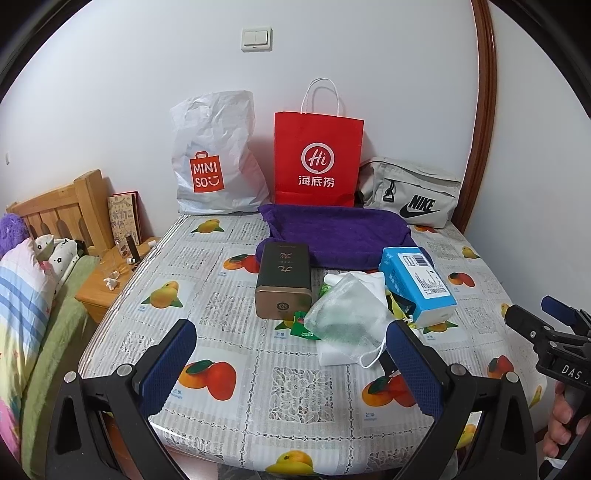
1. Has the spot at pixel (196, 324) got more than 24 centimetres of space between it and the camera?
Yes
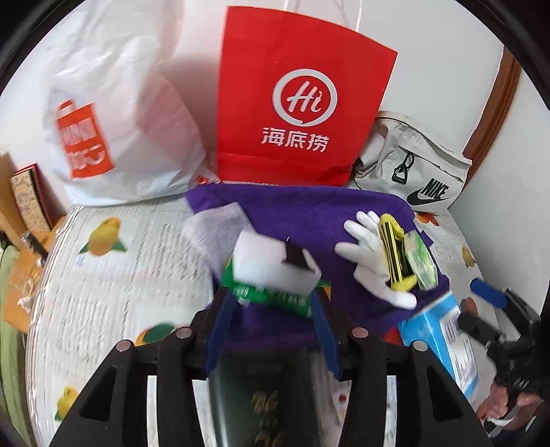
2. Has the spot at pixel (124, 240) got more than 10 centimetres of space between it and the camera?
Yes
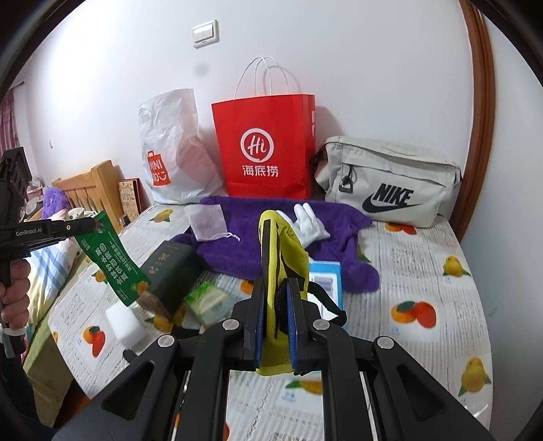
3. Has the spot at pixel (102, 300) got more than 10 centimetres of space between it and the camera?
Yes
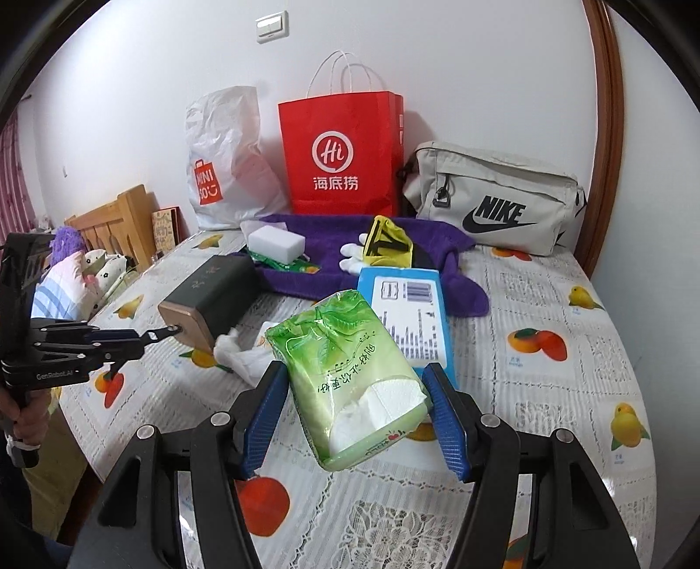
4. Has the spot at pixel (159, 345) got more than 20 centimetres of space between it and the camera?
Yes
